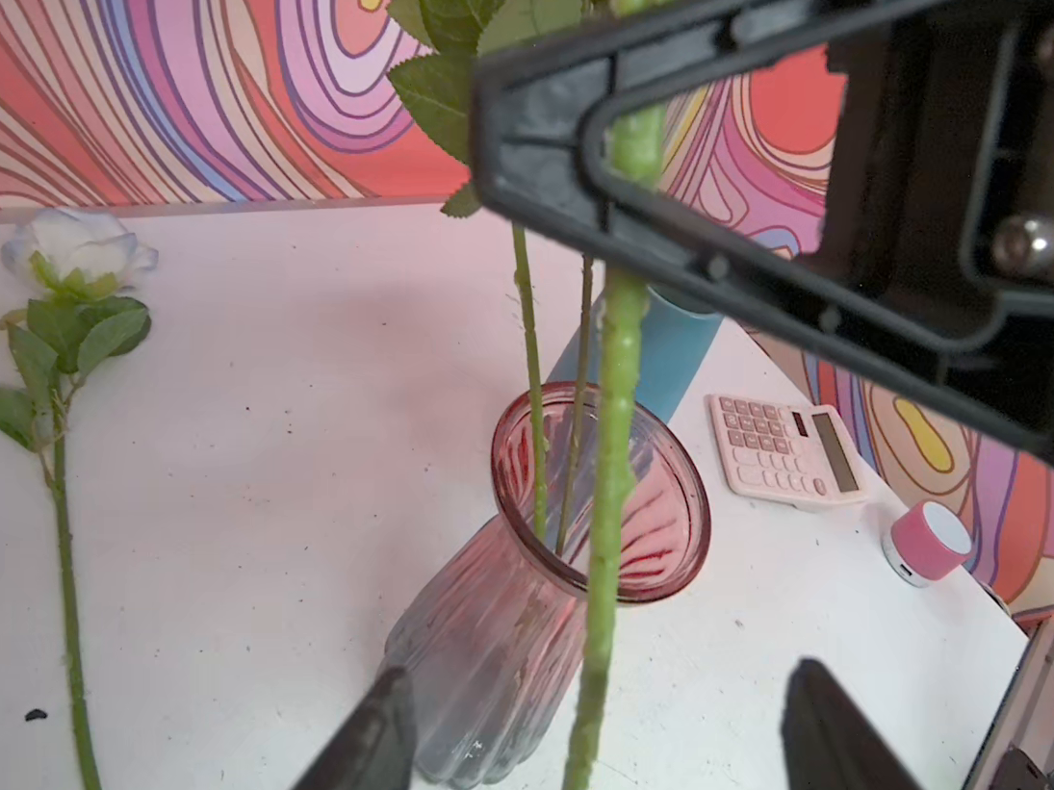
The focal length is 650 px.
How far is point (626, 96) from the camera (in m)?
0.075
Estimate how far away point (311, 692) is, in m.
0.358
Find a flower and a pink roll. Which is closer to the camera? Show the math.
Flower: at (73, 254), depth ≈ 43.5 cm
Pink roll: at (927, 547), depth ≈ 61.4 cm
Compare the depths: 43.5 < 61.4
Closer to the camera: flower
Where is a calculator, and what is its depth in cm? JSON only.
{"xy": [779, 442], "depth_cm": 66.6}
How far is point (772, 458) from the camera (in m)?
0.647
